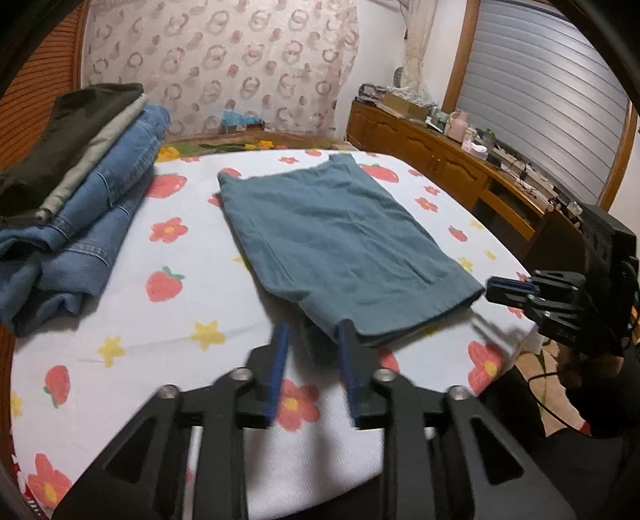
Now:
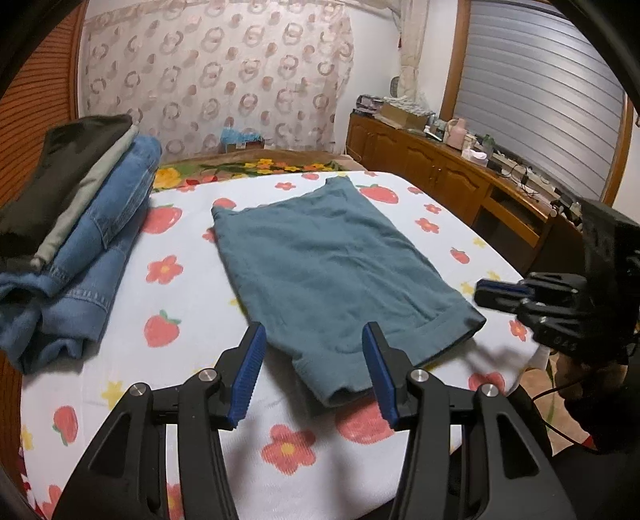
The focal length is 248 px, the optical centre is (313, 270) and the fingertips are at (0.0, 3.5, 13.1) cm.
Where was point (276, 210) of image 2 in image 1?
[280, 179]
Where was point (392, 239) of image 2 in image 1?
[393, 211]
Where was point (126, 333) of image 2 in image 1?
[128, 289]
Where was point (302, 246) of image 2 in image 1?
[306, 211]
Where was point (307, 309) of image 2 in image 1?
[311, 266]
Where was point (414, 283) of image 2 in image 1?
[414, 251]
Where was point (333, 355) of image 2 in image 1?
[337, 307]
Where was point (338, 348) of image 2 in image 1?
[342, 302]
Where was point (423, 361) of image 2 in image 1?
[424, 320]
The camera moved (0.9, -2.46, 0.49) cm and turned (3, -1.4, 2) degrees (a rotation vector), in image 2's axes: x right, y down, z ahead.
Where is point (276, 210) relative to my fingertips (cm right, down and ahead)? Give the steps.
Match in image 1: (280, 179)
Lens distortion: too large to triangulate
Estimated depth ≈ 32.0 cm
Right of the camera ≈ -5.0 cm
Down from the camera ≈ -8.0 cm
From the fingertips = (right, down, depth) - fingertips = (-5.0, -8.0, 32.0) - (0.0, 3.5, 13.1) = (-5.0, -11.5, 18.9) cm
If I closed now, would that point be between the fingertips? no
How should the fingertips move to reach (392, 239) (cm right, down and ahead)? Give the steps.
Match in image 1: (393, 211)
Lens distortion: too large to triangulate
Estimated depth ≈ 29.0 cm
Right of the camera ≈ 9.6 cm
Down from the camera ≈ -3.8 cm
From the fingertips = (right, down, depth) - fingertips = (9.6, -3.8, 29.0) - (0.0, 3.5, 13.1) = (9.6, -7.3, 15.9) cm
If I closed now, would that point be between the fingertips? no
